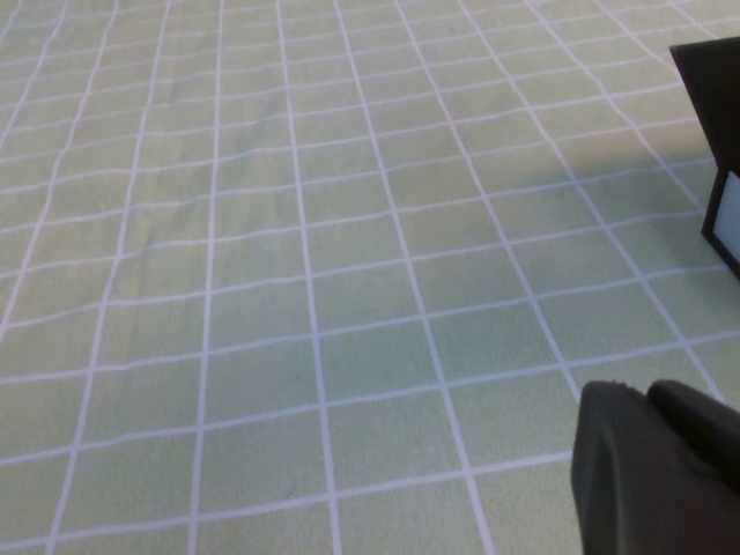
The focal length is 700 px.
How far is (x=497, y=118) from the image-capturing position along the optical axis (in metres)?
0.417

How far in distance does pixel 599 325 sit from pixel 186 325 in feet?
0.581

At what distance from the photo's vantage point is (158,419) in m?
0.275

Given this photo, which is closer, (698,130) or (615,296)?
(615,296)

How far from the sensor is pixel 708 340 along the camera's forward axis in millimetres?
274

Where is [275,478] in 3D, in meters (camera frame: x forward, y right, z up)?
(0.249, -0.032, -0.068)

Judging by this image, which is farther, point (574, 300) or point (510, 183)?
point (510, 183)

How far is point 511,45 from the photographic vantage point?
487 millimetres

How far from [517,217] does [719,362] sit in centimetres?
11.6

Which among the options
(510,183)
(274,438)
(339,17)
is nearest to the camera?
(274,438)

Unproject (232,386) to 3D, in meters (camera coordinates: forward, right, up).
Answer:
(0.283, -0.054, -0.040)

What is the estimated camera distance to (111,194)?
396mm

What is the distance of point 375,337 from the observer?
11.61 inches

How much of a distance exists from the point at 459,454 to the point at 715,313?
0.405 feet

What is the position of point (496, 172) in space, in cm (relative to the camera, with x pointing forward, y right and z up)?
(37.5, 7.0, 6.1)

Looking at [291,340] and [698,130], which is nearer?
[291,340]

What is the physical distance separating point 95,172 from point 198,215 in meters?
0.086

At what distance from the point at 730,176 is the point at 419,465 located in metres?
0.173

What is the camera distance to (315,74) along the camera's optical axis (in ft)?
1.599

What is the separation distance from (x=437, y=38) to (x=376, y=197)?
196 mm

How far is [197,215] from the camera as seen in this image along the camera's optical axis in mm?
374

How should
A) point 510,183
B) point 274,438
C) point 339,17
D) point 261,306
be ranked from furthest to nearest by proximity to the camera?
point 339,17
point 510,183
point 261,306
point 274,438

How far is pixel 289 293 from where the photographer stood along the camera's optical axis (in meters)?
0.321
